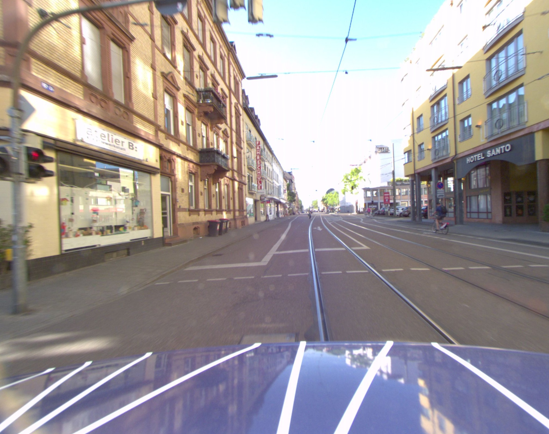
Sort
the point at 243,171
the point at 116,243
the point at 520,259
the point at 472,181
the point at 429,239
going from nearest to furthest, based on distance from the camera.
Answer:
1. the point at 520,259
2. the point at 116,243
3. the point at 429,239
4. the point at 472,181
5. the point at 243,171

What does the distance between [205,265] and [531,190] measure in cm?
2230

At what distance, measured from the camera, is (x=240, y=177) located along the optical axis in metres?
26.1

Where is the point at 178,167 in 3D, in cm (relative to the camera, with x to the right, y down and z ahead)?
(-490, -257, 1409)

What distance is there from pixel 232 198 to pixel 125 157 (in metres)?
13.9

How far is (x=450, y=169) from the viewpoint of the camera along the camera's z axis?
2332cm

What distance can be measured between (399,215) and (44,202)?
37059mm

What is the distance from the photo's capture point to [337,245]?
1136 cm

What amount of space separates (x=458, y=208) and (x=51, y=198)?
22.2 m

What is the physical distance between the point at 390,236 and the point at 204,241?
35.0 ft

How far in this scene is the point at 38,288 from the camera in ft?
21.8

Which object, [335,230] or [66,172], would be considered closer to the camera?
[66,172]

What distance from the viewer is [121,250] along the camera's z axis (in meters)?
9.57

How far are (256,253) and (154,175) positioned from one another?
5318 mm

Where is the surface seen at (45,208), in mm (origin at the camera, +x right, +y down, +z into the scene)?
(-5591, -203, 7061)

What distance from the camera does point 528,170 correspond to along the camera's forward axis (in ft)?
53.9

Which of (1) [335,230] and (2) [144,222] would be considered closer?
(2) [144,222]

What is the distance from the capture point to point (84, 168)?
32.6 ft

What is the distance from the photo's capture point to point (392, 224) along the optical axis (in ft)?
76.8

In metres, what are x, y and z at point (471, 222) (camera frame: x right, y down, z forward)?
(16.45, 0.49, 19.60)

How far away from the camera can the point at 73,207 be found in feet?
28.6

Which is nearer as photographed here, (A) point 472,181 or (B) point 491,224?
(B) point 491,224

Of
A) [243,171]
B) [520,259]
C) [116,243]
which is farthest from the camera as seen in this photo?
[243,171]
